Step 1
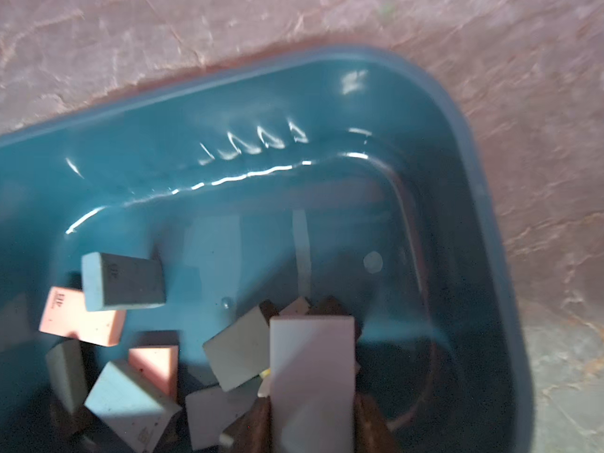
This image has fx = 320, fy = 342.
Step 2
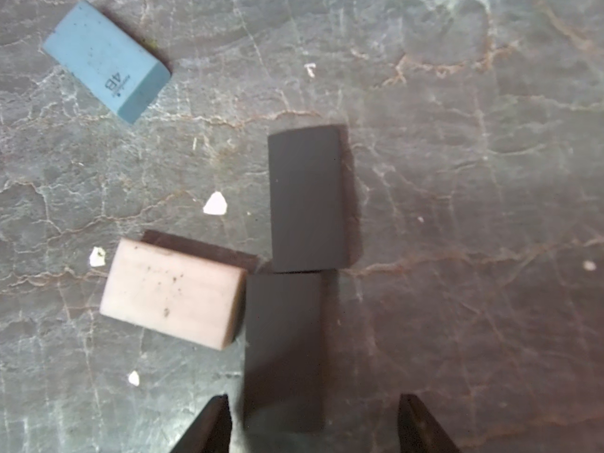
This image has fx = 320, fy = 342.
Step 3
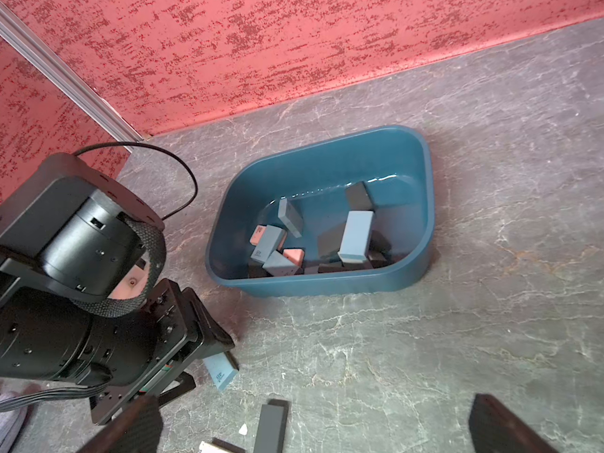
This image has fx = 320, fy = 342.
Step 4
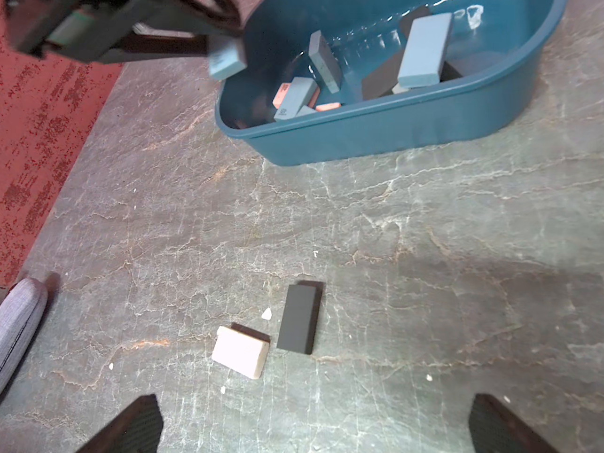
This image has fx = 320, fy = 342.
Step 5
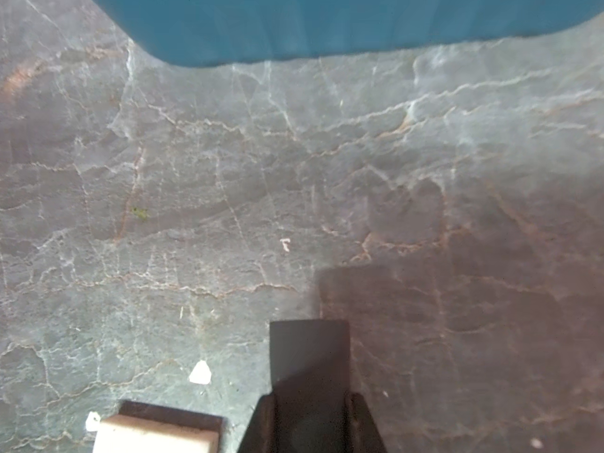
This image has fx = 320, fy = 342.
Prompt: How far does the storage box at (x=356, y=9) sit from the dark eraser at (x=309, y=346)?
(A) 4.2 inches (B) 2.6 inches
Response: (A) 4.2 inches

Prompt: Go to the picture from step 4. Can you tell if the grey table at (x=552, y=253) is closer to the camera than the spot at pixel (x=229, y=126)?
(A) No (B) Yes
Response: (B) Yes

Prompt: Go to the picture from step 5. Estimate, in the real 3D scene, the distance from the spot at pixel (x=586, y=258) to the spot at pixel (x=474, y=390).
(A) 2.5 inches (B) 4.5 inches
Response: (A) 2.5 inches

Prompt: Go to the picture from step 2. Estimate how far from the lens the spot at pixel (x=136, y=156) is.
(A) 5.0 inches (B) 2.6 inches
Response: (A) 5.0 inches

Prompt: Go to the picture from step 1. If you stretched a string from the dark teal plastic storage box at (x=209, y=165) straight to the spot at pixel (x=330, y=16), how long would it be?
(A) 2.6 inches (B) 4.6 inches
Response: (B) 4.6 inches

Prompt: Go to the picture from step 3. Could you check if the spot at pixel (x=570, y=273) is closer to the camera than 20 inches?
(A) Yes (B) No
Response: (A) Yes

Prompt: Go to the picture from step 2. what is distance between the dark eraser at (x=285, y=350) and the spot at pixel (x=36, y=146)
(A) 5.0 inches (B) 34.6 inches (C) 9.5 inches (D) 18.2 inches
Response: (A) 5.0 inches

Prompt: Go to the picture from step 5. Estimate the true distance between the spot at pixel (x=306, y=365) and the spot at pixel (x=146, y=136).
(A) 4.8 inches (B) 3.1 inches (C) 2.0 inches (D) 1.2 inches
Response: (A) 4.8 inches

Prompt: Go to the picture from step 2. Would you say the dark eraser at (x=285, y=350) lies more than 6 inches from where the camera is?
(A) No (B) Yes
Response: (A) No

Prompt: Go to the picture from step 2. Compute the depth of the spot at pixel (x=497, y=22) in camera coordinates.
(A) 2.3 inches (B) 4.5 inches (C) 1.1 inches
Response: (B) 4.5 inches

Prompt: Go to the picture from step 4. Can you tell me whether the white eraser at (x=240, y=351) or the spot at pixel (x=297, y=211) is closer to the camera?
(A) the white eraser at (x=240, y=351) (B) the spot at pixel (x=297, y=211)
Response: (A) the white eraser at (x=240, y=351)

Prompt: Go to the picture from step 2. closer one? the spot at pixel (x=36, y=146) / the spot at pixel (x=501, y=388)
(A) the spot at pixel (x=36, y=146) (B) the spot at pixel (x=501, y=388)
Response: (B) the spot at pixel (x=501, y=388)

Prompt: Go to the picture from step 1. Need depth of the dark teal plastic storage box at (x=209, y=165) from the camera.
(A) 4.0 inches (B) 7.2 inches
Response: (B) 7.2 inches

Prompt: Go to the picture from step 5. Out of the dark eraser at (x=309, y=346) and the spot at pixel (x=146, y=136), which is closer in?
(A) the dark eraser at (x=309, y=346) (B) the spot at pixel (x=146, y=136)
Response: (A) the dark eraser at (x=309, y=346)

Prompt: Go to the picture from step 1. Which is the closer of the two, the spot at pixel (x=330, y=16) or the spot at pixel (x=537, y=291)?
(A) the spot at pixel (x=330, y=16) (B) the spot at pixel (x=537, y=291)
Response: (B) the spot at pixel (x=537, y=291)

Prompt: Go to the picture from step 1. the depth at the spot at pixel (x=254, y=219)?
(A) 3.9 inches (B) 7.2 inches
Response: (B) 7.2 inches

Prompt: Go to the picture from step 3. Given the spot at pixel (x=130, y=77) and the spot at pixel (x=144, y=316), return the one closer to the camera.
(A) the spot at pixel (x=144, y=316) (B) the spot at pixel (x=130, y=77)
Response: (A) the spot at pixel (x=144, y=316)

